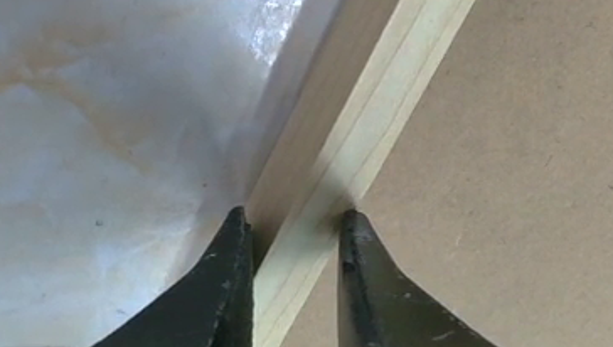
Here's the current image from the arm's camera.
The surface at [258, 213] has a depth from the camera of 15.2 cm.
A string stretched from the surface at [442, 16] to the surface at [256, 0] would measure 3.3 cm.
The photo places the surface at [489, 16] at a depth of 14.6 cm.
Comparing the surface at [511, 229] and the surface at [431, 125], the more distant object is the surface at [511, 229].
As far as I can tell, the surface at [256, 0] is 12.9 cm from the camera.
